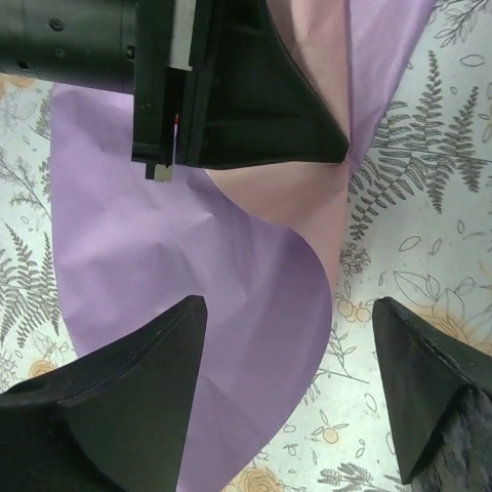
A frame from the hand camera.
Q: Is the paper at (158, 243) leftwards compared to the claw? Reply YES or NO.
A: YES
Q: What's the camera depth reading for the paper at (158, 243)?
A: 22.5 centimeters
